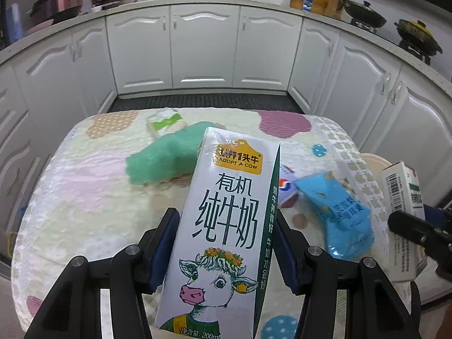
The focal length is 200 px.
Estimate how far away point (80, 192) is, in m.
0.223
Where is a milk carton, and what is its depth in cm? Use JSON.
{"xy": [220, 232], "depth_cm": 9.0}
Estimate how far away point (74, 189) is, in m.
0.225
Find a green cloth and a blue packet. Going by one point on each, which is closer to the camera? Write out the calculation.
Green cloth: pixel (166, 159), depth ≈ 22.7 cm
Blue packet: pixel (337, 213), depth ≈ 19.3 cm
Depths: 19.3 < 22.7
Answer: blue packet
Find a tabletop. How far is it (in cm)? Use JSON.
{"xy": [83, 200], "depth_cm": 21.6}
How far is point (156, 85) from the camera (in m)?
1.337
